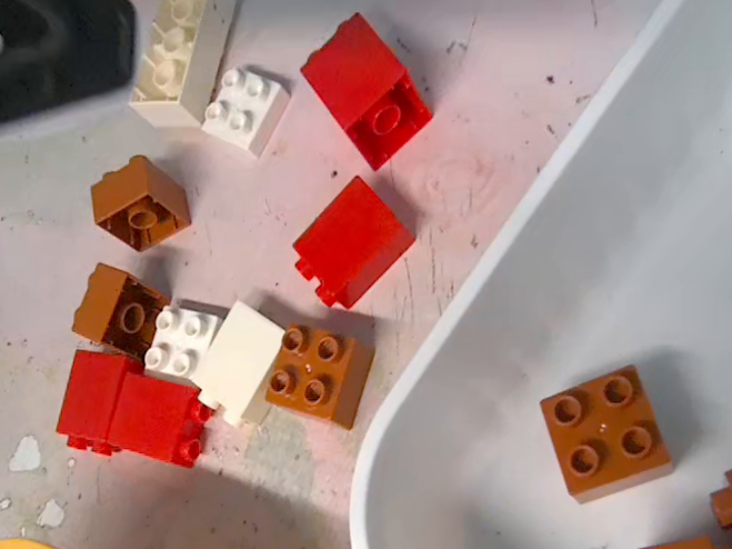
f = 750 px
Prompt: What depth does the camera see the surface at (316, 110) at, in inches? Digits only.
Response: 14.2

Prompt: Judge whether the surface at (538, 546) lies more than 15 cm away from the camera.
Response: Yep

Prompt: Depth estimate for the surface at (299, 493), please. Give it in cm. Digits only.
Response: 29.6

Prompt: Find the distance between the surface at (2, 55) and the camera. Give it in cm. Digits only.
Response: 12.8

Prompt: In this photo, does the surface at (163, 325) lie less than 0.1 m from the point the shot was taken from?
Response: Nope

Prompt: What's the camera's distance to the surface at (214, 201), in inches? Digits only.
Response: 14.5

